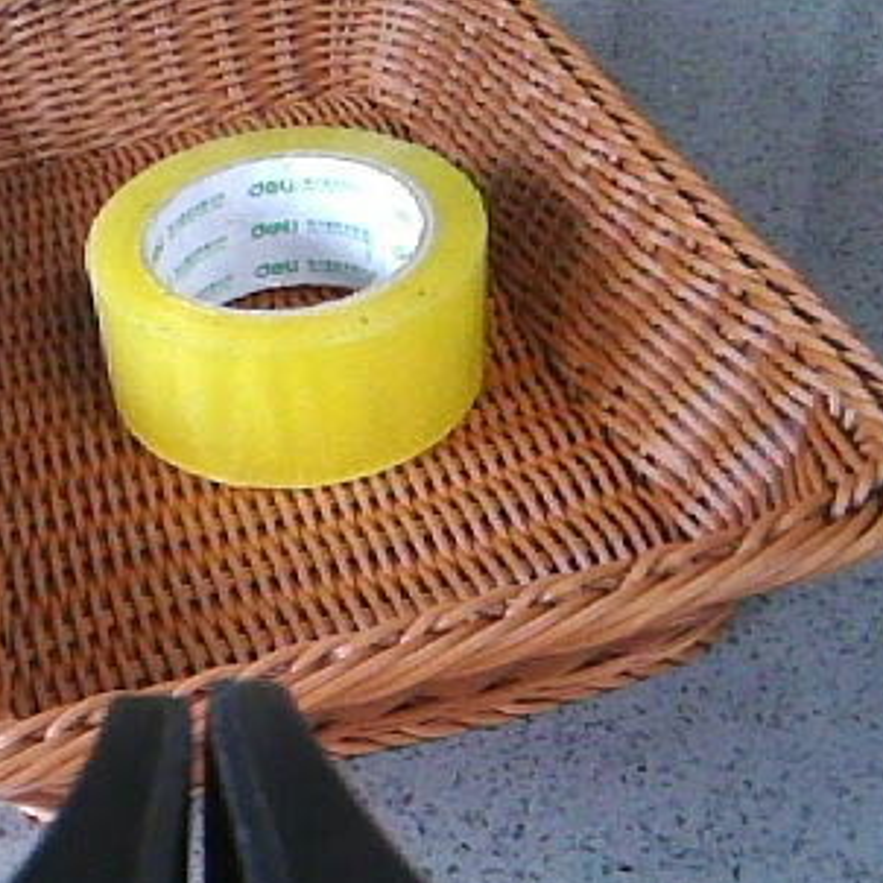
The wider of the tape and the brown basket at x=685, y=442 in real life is the brown basket.
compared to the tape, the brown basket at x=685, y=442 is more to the right in this shot.
